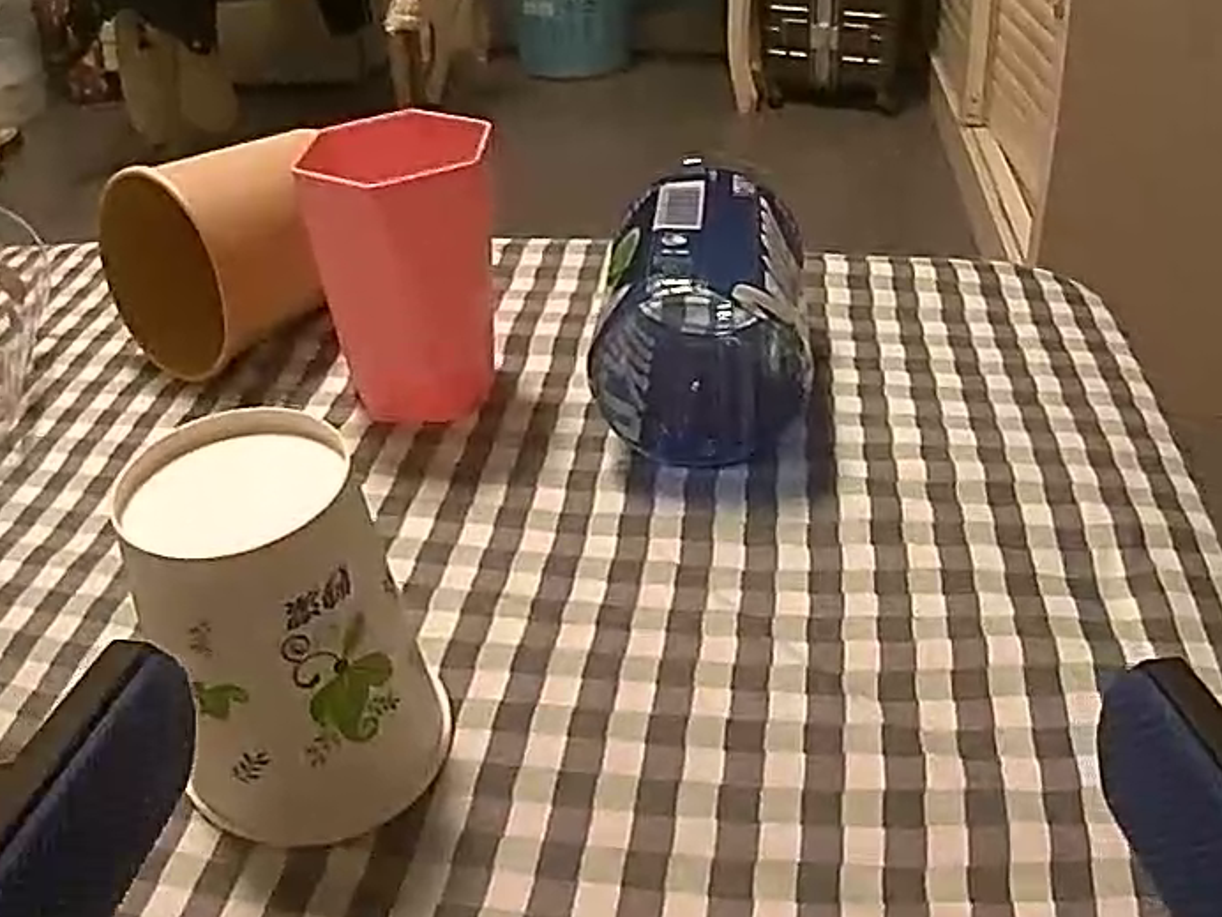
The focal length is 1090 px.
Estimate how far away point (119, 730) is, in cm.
8.7
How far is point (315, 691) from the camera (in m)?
0.20
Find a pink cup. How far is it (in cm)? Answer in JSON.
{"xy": [391, 197], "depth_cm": 31.8}
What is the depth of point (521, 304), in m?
0.44
